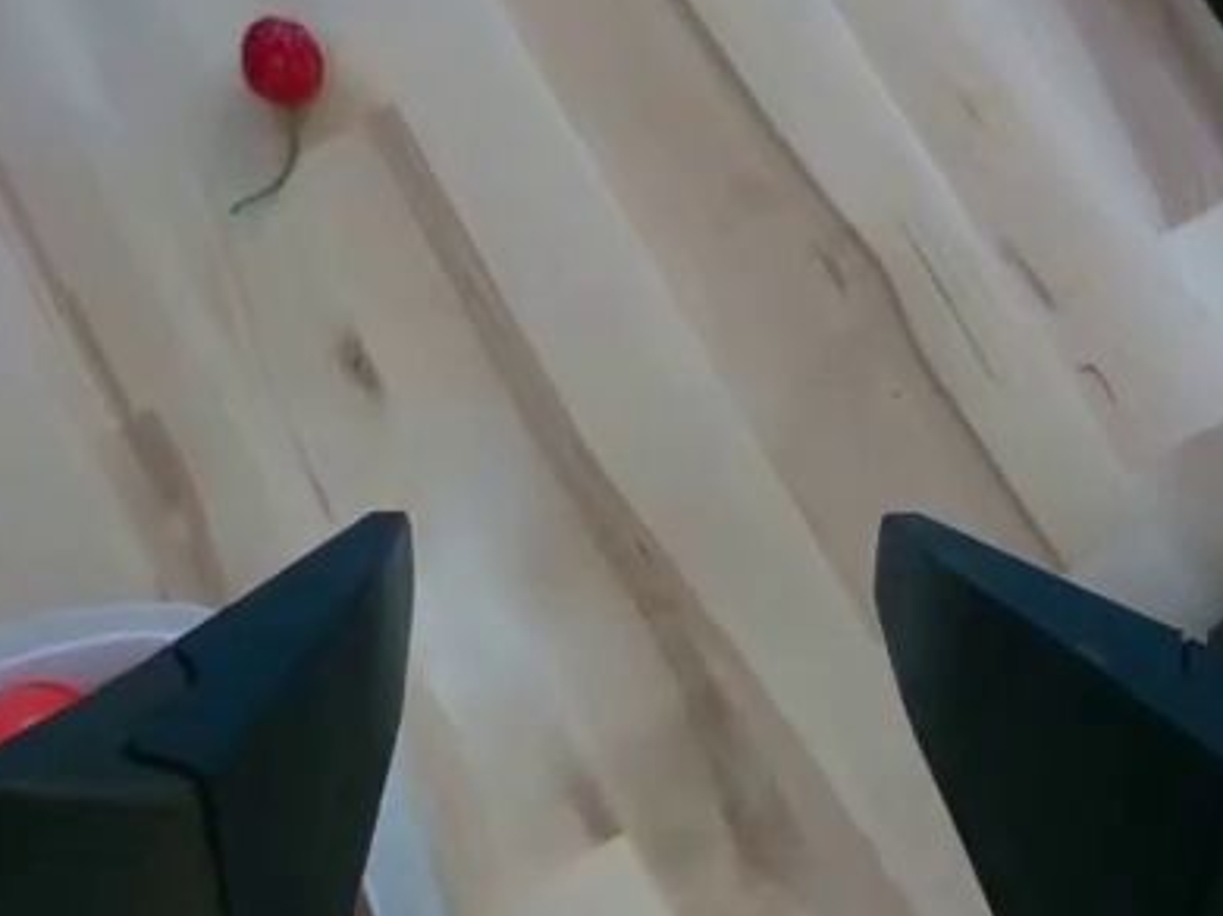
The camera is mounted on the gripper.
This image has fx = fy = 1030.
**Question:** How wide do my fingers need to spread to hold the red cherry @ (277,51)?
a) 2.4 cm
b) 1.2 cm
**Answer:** a

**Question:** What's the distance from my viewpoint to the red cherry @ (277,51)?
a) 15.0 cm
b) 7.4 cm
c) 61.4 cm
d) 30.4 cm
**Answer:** d

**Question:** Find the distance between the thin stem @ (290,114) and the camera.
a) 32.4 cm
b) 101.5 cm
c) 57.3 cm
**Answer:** a

